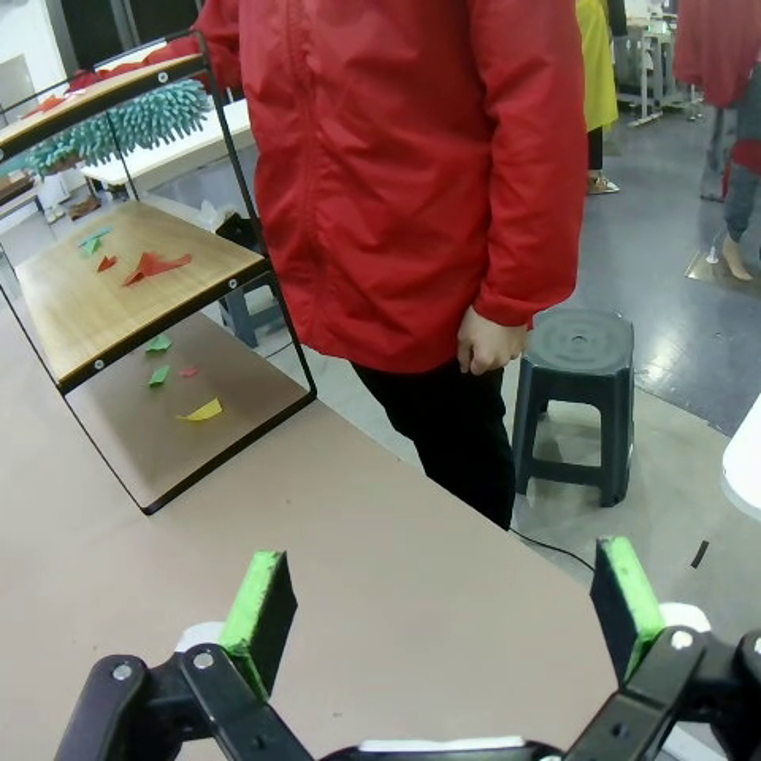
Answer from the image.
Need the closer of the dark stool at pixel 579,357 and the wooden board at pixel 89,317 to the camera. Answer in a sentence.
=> The nearer one is the wooden board.
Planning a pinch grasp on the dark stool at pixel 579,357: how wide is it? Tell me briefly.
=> Looks like 0.274 m.
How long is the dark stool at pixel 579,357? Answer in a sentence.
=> It's about 0.432 m long.
